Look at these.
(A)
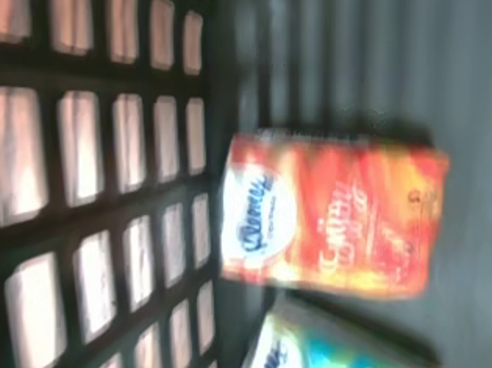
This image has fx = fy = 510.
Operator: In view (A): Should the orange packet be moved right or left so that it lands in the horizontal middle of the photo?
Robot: Left
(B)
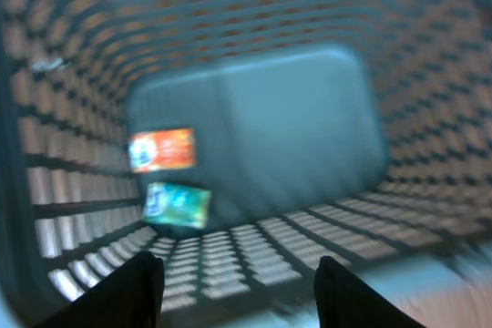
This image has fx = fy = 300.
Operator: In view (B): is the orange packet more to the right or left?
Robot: Left
